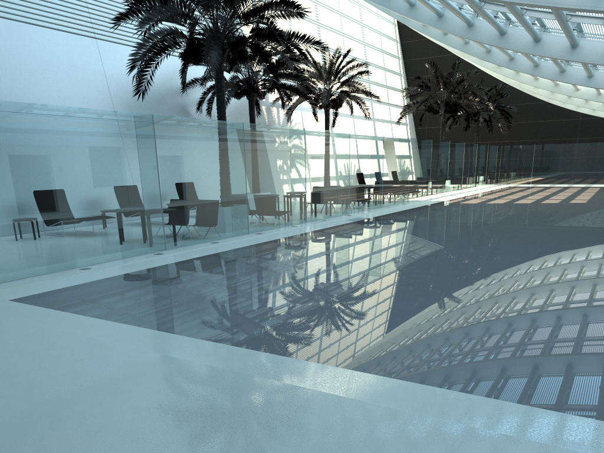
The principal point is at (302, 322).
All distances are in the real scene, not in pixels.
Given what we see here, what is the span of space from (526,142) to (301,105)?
18871 millimetres

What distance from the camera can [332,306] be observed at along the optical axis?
639 cm

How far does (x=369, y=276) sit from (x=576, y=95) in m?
21.9

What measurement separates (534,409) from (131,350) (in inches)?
138

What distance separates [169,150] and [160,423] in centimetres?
831

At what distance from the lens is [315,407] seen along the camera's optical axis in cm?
364

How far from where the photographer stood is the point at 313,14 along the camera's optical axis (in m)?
28.4

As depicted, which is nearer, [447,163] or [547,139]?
[447,163]

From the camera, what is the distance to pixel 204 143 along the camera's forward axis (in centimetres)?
1126

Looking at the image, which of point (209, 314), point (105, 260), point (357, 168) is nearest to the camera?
point (209, 314)

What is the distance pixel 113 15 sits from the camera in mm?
17236

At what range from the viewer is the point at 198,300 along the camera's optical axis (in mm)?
6818

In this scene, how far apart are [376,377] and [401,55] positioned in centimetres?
4134

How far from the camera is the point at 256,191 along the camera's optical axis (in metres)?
13.0

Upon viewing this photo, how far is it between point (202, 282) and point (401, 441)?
5.33 metres

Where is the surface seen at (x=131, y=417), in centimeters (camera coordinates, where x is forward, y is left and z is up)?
(355, 117, -66)

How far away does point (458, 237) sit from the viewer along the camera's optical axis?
12.0 metres

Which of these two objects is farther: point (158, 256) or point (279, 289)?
point (158, 256)

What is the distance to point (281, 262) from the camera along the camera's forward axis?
934cm

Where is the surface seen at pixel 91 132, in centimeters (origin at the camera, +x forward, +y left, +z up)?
(888, 363, 328)

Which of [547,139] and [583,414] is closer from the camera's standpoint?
[583,414]

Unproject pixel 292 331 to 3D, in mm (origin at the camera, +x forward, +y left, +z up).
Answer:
(5451, 97, -102)

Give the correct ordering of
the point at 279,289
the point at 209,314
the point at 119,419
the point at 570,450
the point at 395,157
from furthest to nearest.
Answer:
the point at 395,157 → the point at 279,289 → the point at 209,314 → the point at 119,419 → the point at 570,450
